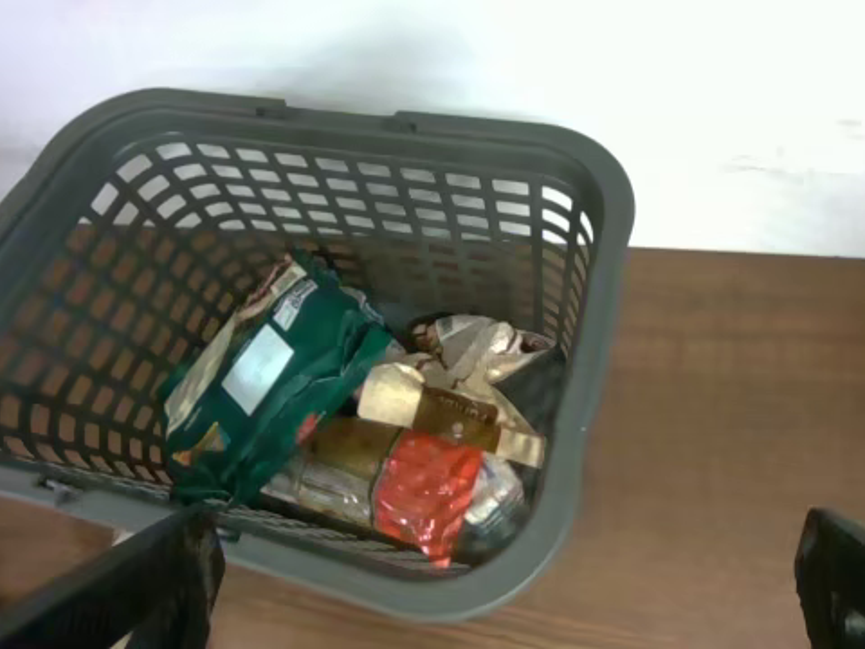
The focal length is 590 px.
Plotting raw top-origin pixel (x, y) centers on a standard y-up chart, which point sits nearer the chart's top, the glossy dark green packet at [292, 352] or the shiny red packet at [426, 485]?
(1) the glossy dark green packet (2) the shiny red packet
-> (2) the shiny red packet
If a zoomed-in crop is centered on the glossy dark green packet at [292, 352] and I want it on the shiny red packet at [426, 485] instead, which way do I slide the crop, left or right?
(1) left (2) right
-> (2) right
